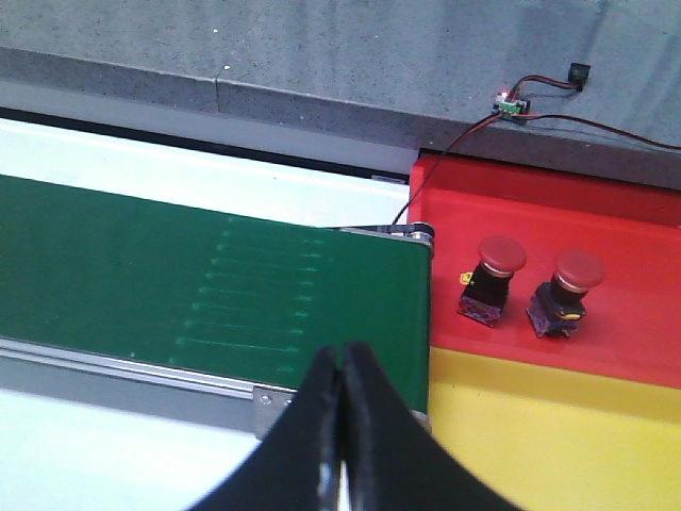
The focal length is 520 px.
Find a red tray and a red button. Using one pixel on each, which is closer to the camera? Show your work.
Red tray: pixel (474, 199), depth ≈ 58.4 cm
Red button: pixel (502, 252), depth ≈ 41.8 cm
Depths: 41.8 < 58.4
Answer: red button
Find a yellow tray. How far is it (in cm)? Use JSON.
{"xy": [559, 439], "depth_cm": 39.2}
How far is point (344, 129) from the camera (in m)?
0.551
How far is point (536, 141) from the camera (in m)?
0.523
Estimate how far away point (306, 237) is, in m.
0.423
